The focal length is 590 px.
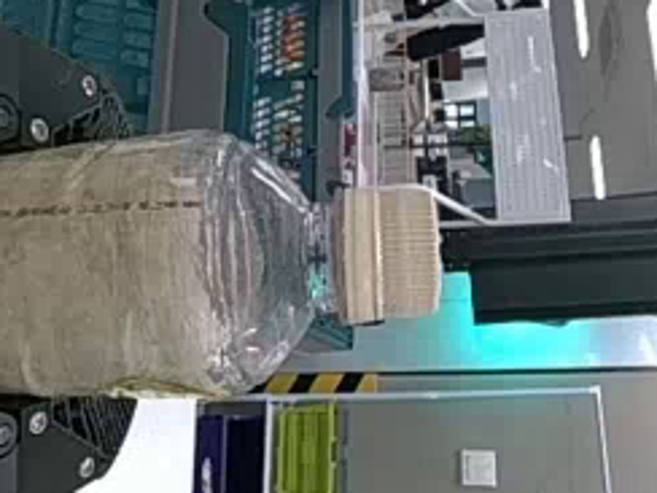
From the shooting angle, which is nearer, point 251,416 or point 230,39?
point 230,39

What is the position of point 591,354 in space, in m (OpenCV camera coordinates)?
(0.996, 0.409, 2.160)

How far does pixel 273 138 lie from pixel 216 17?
1.021 ft

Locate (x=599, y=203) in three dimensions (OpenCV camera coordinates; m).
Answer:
(0.765, -0.121, 1.627)

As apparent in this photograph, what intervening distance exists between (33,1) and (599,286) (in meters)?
1.49

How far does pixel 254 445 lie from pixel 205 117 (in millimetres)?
1935

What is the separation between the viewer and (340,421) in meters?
2.10

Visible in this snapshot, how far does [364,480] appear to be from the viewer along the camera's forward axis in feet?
7.20

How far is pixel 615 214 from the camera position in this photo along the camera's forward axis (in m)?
1.57

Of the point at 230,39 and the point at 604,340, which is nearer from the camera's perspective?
the point at 230,39

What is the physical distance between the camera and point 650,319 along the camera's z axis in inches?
84.67

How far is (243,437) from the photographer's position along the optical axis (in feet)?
6.66

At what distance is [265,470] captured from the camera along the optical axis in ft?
6.34

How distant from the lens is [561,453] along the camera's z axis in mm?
2047

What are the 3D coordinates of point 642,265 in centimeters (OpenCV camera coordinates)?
(82.0, 5.0, 149.2)

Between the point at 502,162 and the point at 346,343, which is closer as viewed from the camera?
the point at 346,343

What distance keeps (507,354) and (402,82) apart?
1138 mm

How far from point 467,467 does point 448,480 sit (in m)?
0.09

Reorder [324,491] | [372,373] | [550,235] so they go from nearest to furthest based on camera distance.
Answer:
[550,235] < [324,491] < [372,373]

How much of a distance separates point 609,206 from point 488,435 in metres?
0.99

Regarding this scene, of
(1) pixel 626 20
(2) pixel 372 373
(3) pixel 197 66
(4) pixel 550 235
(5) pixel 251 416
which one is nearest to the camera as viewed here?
(3) pixel 197 66

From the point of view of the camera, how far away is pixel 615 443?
2.01 metres

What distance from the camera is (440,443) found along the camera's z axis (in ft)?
7.10
